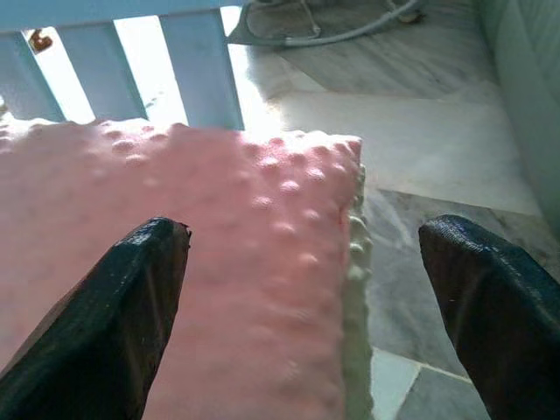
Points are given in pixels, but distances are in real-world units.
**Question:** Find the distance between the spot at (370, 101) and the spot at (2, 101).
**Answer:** approximately 77.6cm

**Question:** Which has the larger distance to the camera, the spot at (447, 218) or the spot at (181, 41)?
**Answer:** the spot at (181, 41)

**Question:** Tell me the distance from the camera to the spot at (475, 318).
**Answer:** approximately 7.7cm

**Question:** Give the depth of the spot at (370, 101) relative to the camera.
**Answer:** approximately 91.6cm

